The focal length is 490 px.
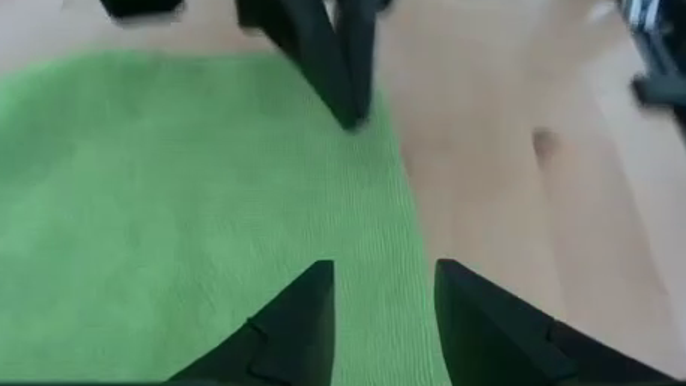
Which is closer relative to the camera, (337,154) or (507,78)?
(337,154)

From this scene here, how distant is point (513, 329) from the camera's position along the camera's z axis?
2.82 inches

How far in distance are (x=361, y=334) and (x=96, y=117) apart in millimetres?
176

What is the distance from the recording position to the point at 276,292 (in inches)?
7.66

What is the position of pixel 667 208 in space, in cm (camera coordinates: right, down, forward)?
(16.4, 0.8, 24.3)

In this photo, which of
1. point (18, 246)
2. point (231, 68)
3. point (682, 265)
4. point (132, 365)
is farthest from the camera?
point (231, 68)

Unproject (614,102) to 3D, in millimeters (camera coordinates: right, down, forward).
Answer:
(167, -56, 297)

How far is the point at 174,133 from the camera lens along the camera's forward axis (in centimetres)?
24.8

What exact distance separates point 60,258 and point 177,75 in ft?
0.411

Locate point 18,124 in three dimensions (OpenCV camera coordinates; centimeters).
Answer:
(-16.3, -3.4, 24.2)

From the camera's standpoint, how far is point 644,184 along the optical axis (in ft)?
0.830

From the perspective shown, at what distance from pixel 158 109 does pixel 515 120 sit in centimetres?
19.8

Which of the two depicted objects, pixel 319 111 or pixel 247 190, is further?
pixel 319 111

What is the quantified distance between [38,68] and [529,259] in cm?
27.8

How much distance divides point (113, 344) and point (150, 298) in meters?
0.021

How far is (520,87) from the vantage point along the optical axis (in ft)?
0.978

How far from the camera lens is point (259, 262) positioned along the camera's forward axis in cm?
20.3

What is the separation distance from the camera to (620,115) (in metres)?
0.289

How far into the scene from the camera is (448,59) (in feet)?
1.023

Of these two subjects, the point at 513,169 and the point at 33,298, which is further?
the point at 513,169

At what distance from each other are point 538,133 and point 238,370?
25.1cm

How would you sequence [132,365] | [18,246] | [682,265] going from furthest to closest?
[682,265] → [18,246] → [132,365]

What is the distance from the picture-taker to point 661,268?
8.63 inches
